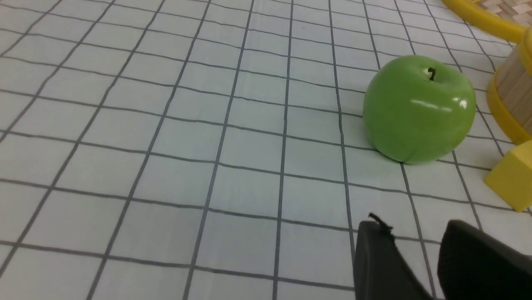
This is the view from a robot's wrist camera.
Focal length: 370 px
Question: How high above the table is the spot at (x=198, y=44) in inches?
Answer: approx. 0.0 inches

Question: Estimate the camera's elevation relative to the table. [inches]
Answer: approx. 7.9 inches

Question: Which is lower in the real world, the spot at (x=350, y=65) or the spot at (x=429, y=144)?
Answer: the spot at (x=350, y=65)

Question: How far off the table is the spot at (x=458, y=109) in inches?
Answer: approx. 2.4 inches

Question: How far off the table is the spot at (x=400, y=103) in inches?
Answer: approx. 2.1 inches

